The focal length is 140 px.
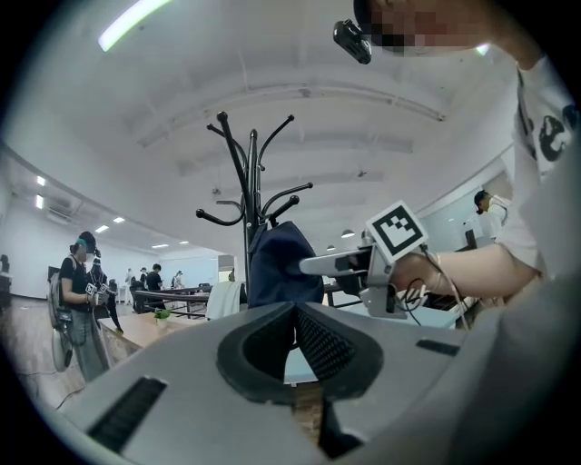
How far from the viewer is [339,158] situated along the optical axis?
9.678 ft

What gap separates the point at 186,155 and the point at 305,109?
2.40 metres

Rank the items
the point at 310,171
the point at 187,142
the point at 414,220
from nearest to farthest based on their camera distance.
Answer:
the point at 414,220, the point at 187,142, the point at 310,171

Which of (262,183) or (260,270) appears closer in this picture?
(260,270)

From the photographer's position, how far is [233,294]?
111.6cm

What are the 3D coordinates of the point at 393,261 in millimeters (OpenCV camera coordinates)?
(126, 36, 144)

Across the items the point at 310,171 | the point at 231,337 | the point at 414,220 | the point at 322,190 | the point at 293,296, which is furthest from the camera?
the point at 322,190

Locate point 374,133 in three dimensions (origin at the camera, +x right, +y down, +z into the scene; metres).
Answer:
(1.738, -2.089, 2.244)

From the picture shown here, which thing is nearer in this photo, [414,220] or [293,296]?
[414,220]

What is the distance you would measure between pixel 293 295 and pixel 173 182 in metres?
3.92

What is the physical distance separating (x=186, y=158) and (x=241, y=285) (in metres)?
2.79

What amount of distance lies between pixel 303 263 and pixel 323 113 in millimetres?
2728

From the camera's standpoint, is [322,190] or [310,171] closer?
[310,171]

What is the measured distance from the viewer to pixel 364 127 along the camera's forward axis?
2135mm

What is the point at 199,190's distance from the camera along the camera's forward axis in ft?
9.97

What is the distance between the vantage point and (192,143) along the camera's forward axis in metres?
1.93

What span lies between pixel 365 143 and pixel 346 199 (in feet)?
7.06

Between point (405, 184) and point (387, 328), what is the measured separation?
18.585 ft

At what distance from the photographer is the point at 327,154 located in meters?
2.83

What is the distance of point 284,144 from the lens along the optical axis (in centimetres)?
248.9

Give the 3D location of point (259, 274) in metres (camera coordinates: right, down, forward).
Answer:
(-0.057, 0.075, 0.233)

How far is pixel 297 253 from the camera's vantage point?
0.24 metres

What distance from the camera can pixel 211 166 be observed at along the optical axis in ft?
8.46
